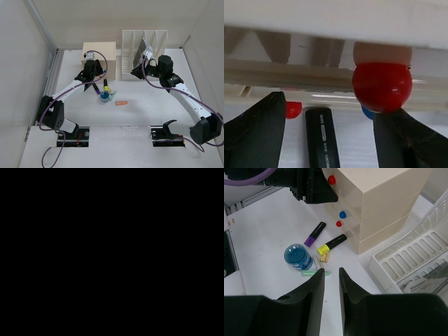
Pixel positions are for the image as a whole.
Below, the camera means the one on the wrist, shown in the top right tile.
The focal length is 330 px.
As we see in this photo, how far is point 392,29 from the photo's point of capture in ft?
0.204

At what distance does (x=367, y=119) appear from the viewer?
0.316 meters

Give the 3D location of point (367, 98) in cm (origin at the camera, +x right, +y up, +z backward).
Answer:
(1.0, -0.4, -10.7)

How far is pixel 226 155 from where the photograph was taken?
0.260 feet

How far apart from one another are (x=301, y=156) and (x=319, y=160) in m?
0.022

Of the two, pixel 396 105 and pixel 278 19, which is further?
pixel 396 105

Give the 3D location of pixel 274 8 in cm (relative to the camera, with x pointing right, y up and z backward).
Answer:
(-1.1, 1.3, -5.6)

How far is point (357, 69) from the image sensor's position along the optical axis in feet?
0.353

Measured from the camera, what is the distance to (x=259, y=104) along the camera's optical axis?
12.7 cm

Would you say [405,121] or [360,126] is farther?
[360,126]

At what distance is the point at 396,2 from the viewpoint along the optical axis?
63 millimetres

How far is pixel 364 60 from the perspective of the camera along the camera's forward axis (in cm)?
10.4

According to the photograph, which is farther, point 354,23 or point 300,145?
point 300,145

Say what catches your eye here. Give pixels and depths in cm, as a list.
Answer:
- red knob (382, 85): 10.2 cm

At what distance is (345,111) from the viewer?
0.310 metres

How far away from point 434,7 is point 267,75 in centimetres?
7.6

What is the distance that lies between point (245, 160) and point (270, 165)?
33 millimetres
